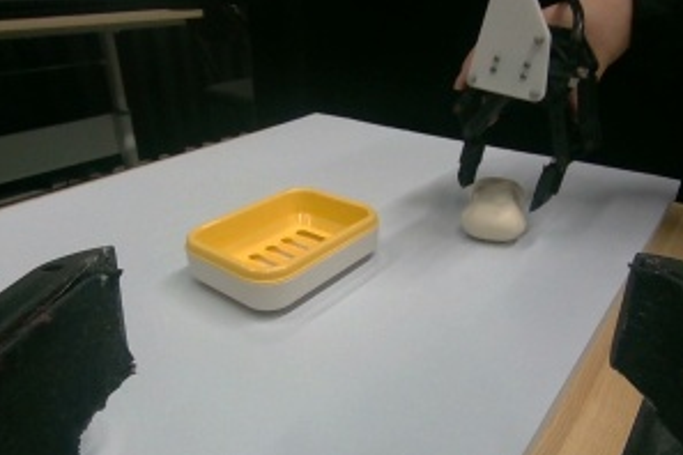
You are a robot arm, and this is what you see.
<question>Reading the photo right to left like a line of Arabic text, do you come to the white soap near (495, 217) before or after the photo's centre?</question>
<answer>Before</answer>
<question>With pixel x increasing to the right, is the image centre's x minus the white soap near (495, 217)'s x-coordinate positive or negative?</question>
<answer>Negative</answer>
